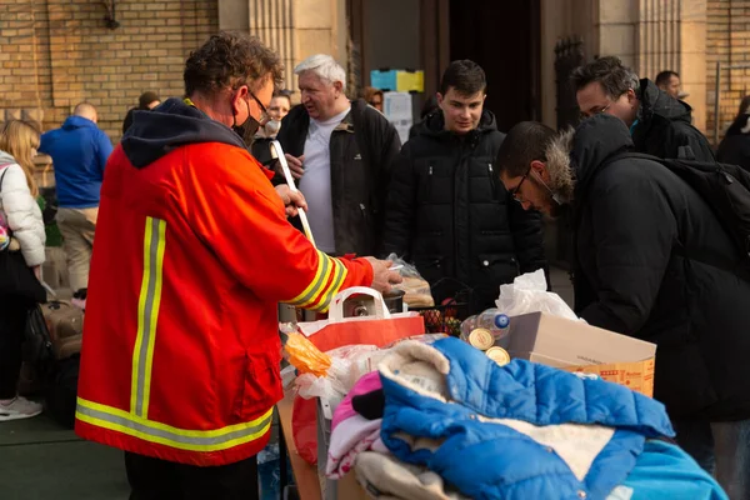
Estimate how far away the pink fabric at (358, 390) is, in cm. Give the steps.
Edges: (331, 423), (379, 375)
Actual size ~ 16.0 cm
Apparent size = sqrt((379 - 331)**2 + (423 - 375)**2) = 68 px
Focal length ~ 1050 px
Distance from the camera = focal length * actual size / apparent size = 1050 * 16.0 / 68 = 247.1 cm
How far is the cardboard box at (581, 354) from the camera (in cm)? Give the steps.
Edges: (509, 328), (654, 369)
Actual size ~ 40.2 cm
Apparent size = sqrt((654 - 509)**2 + (369 - 328)**2) = 151 px
Distance from the camera = focal length * actual size / apparent size = 1050 * 40.2 / 151 = 279.5 cm
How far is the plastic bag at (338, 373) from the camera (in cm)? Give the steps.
Edges: (305, 399), (375, 345)
Actual size ~ 24.0 cm
Apparent size = sqrt((375 - 305)**2 + (399 - 345)**2) = 88 px
Distance from the camera = focal length * actual size / apparent size = 1050 * 24.0 / 88 = 286.4 cm
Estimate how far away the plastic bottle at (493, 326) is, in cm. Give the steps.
Edges: (496, 308), (496, 344)
Actual size ~ 10.7 cm
Apparent size = 344 - 308 = 36 px
Distance from the camera = focal length * actual size / apparent size = 1050 * 10.7 / 36 = 312.1 cm
